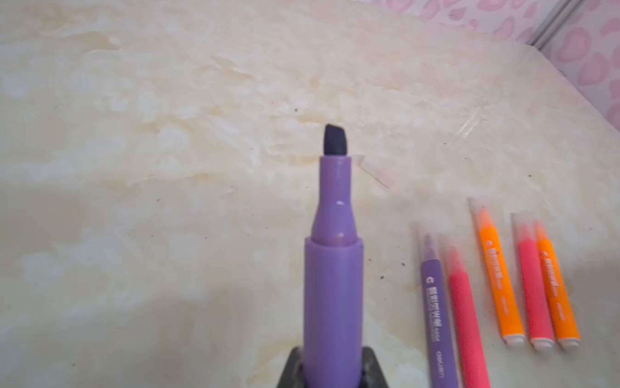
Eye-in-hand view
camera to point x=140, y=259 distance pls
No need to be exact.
20cm
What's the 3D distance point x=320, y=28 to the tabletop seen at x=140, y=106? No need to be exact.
27cm
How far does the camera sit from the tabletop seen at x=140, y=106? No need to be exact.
26cm
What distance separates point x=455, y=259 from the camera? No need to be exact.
25cm
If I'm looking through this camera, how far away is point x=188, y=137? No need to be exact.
26cm
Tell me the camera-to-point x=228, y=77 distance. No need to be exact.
32cm
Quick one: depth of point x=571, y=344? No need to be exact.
24cm
